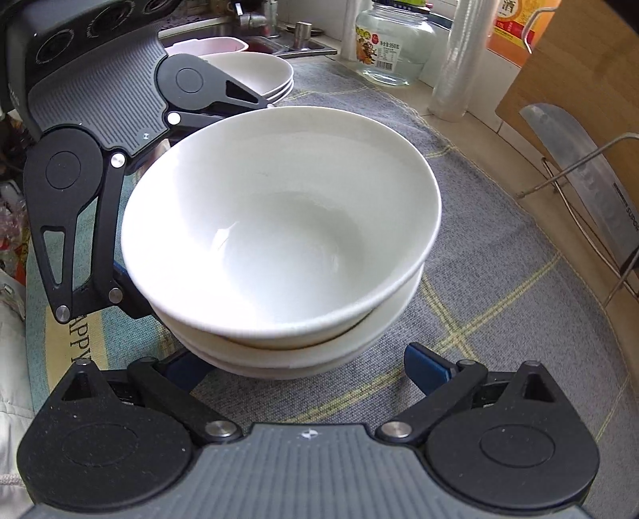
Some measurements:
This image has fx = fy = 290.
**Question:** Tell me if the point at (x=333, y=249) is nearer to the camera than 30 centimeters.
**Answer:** yes

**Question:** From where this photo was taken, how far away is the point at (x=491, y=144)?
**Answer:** Around 29.6 centimeters.

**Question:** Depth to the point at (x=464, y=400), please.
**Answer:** 7.1 centimeters from the camera.

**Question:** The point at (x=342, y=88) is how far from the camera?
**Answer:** That's 32.8 centimeters.

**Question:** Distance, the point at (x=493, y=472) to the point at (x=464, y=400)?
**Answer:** It comes to 3.7 centimeters.

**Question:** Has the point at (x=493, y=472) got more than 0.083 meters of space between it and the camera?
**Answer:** no

